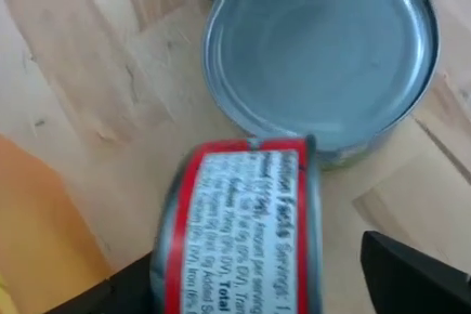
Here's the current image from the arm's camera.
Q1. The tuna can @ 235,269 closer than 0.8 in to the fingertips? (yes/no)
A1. No

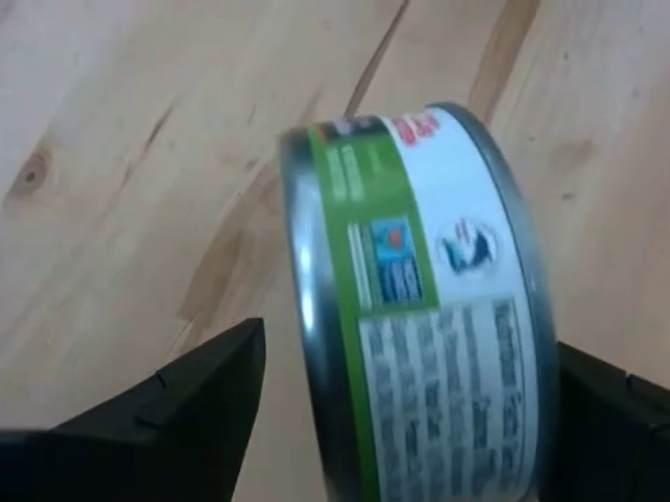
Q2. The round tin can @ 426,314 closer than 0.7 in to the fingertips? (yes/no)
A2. No

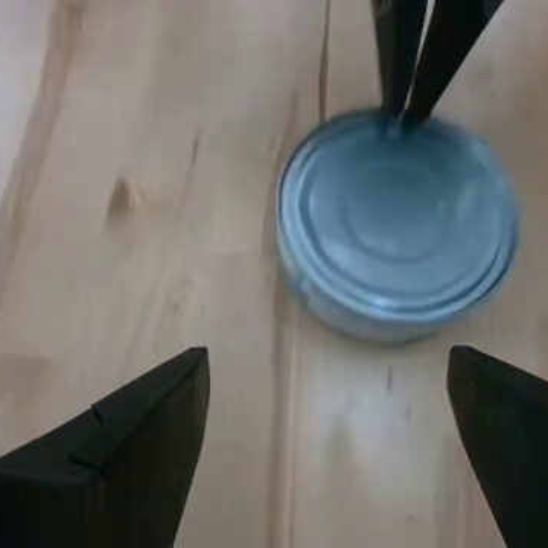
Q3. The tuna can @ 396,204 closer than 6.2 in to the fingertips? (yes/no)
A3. Yes

